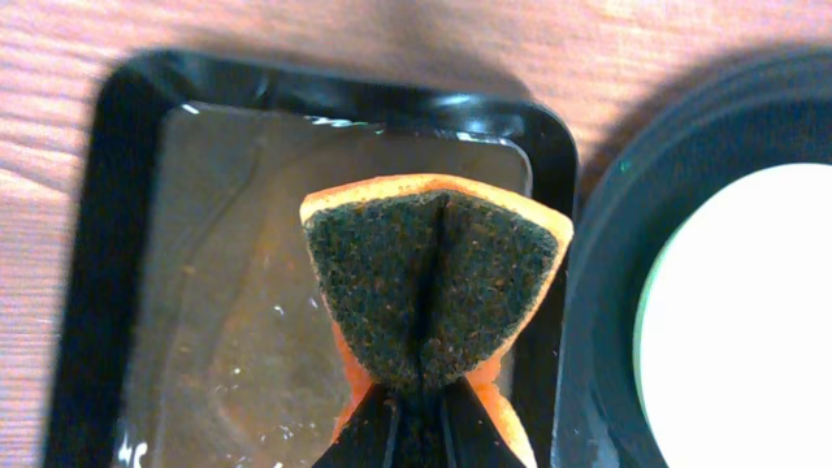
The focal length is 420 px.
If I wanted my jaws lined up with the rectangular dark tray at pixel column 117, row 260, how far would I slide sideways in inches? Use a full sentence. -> Centering the tool tip on the rectangular dark tray at pixel column 117, row 260 calls for a sideways translation of 4.8 in left.
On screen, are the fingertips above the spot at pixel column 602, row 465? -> Yes.
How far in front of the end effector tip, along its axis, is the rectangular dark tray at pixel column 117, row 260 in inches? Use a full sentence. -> Projected onto the approach axis, the distance from the fingertips to the rectangular dark tray at pixel column 117, row 260 comes to 3.0 in.
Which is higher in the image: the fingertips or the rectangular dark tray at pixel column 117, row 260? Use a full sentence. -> The rectangular dark tray at pixel column 117, row 260 is higher in the image.
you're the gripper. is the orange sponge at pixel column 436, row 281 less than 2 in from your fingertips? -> yes
